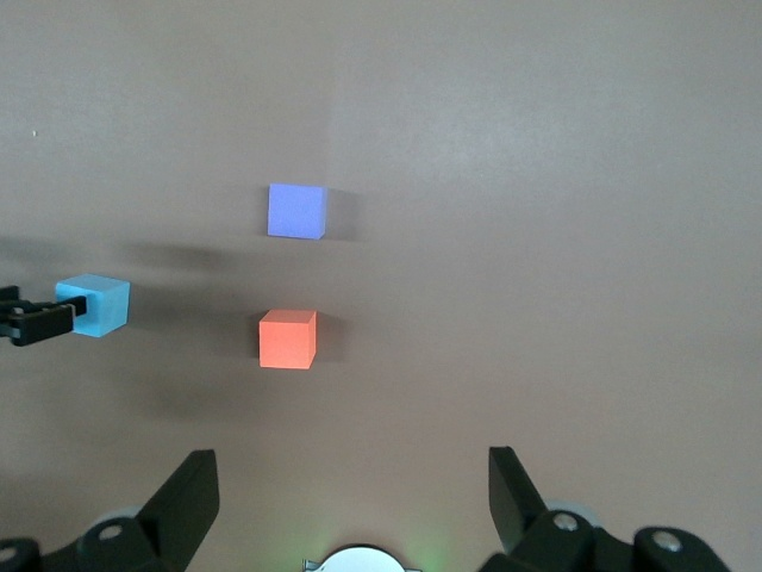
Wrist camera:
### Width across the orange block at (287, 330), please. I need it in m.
0.070 m

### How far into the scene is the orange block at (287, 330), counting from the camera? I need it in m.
0.574 m

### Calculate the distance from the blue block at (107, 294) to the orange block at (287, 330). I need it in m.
0.229 m

